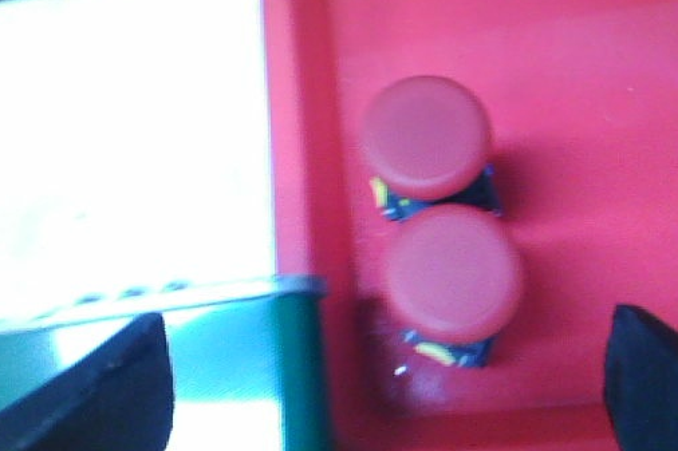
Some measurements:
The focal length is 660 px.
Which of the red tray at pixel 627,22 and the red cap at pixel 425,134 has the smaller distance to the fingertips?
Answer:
The red cap.
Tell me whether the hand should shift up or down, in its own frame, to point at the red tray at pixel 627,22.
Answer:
Up.
